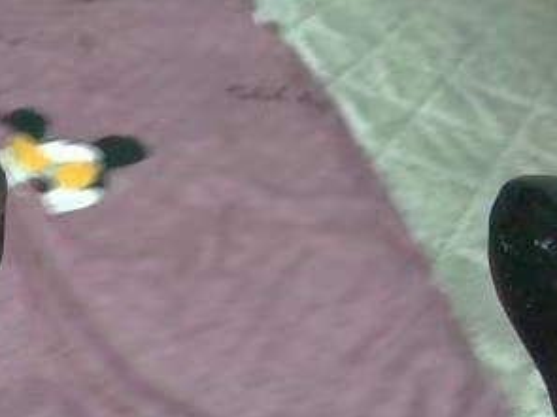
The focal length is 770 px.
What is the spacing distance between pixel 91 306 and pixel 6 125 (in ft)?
0.73

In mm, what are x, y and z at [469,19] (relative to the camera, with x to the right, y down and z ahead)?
(249, -250, 1031)

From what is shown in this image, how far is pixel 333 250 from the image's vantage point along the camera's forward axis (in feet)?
1.99

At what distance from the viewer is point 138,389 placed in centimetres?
48.4

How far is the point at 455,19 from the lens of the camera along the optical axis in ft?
3.36

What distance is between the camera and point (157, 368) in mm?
500

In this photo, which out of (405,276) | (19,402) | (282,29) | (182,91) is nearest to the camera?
(19,402)

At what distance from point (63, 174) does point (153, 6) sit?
30.6 cm

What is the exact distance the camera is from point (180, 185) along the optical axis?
64.2 cm

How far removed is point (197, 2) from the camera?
87.5 centimetres

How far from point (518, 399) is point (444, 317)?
0.241ft

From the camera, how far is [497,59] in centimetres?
95.6

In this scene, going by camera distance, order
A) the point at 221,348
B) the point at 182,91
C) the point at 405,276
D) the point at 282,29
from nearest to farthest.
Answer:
the point at 221,348 < the point at 405,276 < the point at 182,91 < the point at 282,29

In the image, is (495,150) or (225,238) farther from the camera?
(495,150)

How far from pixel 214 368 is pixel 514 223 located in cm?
42.8

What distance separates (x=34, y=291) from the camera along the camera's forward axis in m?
0.53

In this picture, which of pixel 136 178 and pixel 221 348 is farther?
pixel 136 178

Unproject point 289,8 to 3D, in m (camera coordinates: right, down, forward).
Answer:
(0.013, -0.255, 0.970)

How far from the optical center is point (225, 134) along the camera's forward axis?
0.70 metres

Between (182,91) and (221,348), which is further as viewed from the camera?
(182,91)

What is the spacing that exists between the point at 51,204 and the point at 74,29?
11.04 inches

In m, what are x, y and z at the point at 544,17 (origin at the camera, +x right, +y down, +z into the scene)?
(0.361, -0.262, 1.077)

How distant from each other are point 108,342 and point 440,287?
256mm
